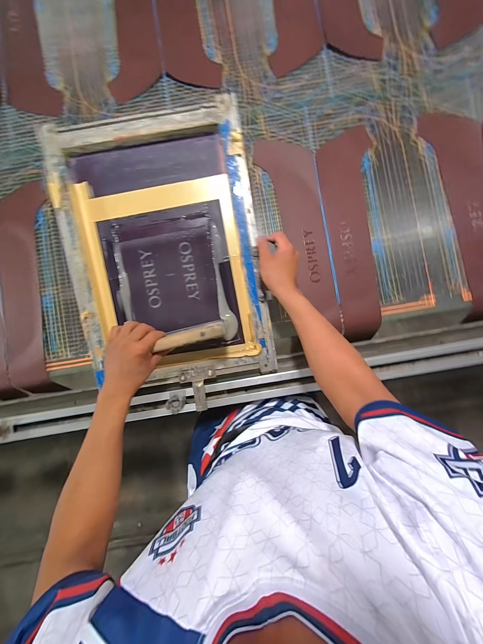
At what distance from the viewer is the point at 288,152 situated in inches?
22.10

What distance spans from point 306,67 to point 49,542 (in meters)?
0.976

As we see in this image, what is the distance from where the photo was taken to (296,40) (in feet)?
1.874

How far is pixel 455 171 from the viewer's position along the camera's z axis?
0.576 metres

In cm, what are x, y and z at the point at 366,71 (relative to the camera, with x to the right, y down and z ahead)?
(28.9, -57.9, 57.1)

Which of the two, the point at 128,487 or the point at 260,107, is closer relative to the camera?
the point at 260,107

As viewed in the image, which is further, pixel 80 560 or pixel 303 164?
pixel 303 164

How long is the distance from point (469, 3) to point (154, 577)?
1226 mm

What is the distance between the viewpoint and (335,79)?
57.2 cm

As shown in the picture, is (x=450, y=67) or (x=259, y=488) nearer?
(x=259, y=488)

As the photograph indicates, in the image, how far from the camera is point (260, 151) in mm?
568

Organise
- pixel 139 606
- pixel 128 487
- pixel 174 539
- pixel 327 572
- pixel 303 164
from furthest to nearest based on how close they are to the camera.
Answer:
pixel 128 487 > pixel 303 164 > pixel 174 539 > pixel 139 606 > pixel 327 572

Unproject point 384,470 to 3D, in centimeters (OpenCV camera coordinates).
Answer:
(13.3, 13.9, 23.0)

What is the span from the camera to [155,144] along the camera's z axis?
489 mm

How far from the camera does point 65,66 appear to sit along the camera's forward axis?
1.856ft

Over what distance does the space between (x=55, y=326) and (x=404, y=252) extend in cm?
80.8

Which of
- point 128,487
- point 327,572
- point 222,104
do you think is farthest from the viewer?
point 128,487

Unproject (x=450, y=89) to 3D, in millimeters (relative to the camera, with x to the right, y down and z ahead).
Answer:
(483, -538, 570)

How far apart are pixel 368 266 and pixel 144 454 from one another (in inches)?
54.01

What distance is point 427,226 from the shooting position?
1.848 feet

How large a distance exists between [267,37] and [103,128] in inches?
17.61

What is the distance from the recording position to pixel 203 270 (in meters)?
0.530

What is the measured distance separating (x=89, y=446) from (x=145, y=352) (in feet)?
0.493
